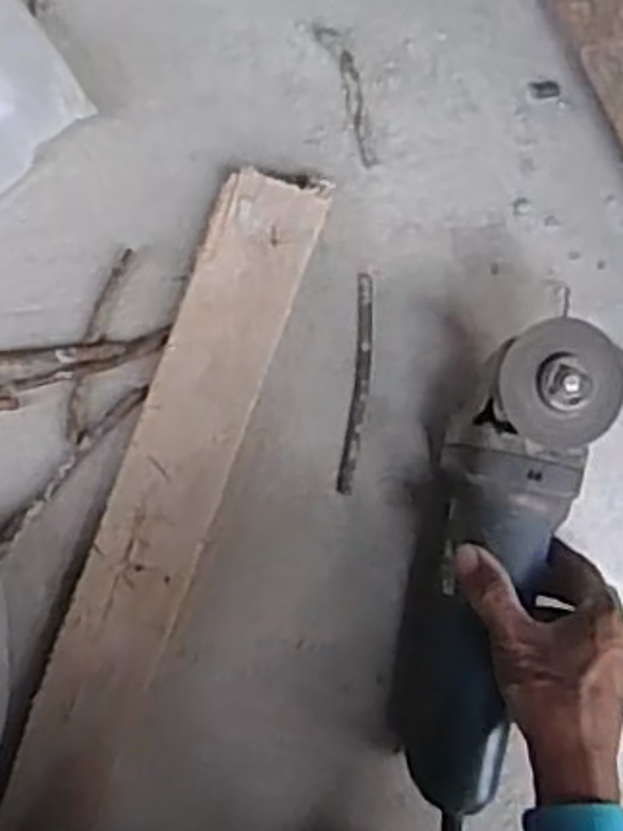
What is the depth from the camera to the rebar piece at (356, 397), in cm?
64.3
